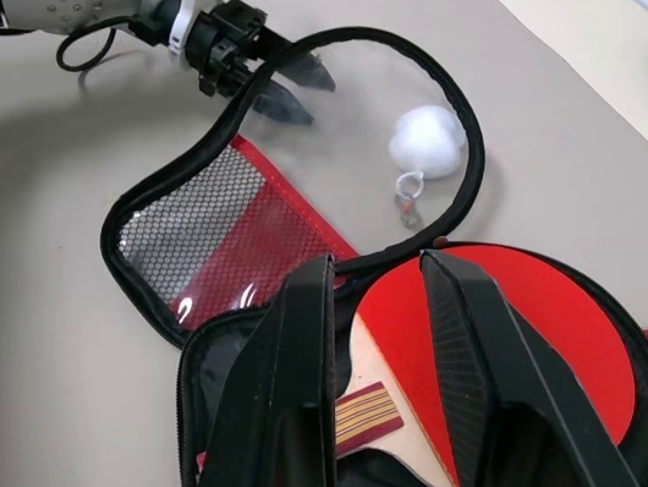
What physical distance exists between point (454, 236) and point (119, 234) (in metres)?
0.227

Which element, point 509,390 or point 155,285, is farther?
point 155,285

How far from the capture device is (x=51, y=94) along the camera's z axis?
38.7cm

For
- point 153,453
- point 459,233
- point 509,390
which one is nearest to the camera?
point 509,390

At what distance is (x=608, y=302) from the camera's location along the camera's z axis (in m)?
0.308

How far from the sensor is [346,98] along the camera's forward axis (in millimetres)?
416

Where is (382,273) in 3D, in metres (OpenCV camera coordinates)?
(0.037, 0.019, 0.307)

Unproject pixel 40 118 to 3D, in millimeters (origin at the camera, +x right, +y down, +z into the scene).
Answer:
(-219, -97, 371)

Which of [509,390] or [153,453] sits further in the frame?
[153,453]

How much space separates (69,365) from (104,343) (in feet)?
0.067

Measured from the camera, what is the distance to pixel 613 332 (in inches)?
11.33

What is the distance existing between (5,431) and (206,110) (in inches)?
10.15

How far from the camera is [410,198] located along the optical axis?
1.172ft

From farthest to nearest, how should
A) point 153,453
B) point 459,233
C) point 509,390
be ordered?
point 459,233 > point 153,453 > point 509,390

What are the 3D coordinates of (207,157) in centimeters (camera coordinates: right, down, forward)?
(-8.4, -6.2, 34.8)

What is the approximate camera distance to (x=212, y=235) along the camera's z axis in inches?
12.65

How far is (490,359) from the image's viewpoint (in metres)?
0.065

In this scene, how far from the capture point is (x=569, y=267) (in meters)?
0.322

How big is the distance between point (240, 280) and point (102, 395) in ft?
0.319

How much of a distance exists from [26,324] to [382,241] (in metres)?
0.223

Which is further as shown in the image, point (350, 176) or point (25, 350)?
point (350, 176)

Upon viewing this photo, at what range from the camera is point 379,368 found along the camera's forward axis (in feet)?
0.887

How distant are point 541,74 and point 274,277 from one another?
36.1cm
